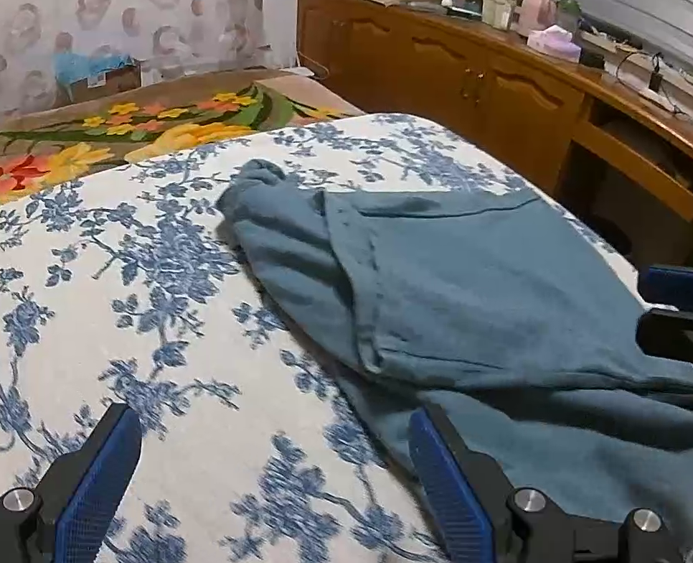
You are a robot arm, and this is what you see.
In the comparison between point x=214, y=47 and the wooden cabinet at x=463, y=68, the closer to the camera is the wooden cabinet at x=463, y=68.
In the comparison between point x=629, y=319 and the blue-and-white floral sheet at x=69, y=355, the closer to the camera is the blue-and-white floral sheet at x=69, y=355.
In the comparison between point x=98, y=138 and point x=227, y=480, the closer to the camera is point x=227, y=480.
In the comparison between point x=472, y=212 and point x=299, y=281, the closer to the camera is point x=299, y=281.
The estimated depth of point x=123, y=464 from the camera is 9.1 cm.
